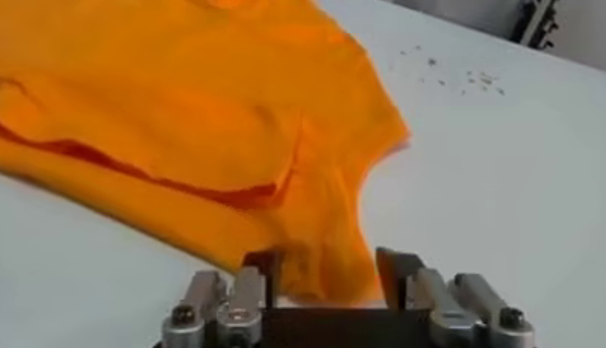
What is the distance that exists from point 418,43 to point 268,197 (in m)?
0.315

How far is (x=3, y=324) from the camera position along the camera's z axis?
7.02 inches

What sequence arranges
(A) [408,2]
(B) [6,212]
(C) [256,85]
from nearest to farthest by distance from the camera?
(B) [6,212] → (C) [256,85] → (A) [408,2]

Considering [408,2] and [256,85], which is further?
[408,2]

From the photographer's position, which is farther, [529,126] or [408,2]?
[408,2]

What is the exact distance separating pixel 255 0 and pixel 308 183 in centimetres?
26.4

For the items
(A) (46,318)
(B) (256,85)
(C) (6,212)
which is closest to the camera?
(A) (46,318)

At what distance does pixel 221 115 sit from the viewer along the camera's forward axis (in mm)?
304

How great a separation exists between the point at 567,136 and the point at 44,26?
419 millimetres

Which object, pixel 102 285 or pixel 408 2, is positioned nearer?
pixel 102 285

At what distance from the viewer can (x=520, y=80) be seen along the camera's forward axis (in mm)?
494

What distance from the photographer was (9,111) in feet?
0.844

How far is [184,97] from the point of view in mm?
305

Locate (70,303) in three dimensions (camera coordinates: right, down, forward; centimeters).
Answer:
(-8.8, 4.9, 19.1)

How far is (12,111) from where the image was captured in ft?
0.849

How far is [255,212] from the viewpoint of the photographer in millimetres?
256

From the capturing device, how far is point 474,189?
12.52 inches

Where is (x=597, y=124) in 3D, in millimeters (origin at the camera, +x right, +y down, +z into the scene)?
(273, -46, 452)

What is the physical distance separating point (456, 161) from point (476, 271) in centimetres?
10.2

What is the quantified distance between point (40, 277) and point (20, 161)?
0.230 ft

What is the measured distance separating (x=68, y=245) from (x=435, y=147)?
0.789ft

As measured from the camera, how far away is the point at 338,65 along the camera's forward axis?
1.338ft

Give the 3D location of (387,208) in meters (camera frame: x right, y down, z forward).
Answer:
(0.047, 0.019, 0.281)
